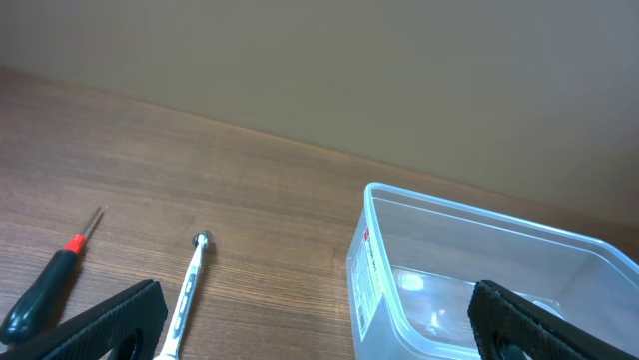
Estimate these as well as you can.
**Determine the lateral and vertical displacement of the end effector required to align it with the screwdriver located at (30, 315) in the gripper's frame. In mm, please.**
Move the gripper 193 mm to the left and 102 mm down.

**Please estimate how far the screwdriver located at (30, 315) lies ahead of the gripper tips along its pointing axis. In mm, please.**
The screwdriver located at (30, 315) is 81 mm ahead.

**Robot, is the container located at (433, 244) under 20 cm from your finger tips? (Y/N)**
N

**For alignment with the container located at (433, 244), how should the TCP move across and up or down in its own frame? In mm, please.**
To center the container located at (433, 244) on the tool axis, the gripper moves 130 mm to the right and 157 mm down.

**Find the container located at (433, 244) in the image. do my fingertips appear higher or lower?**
In the image, the fingertips appear lower than the container located at (433, 244).

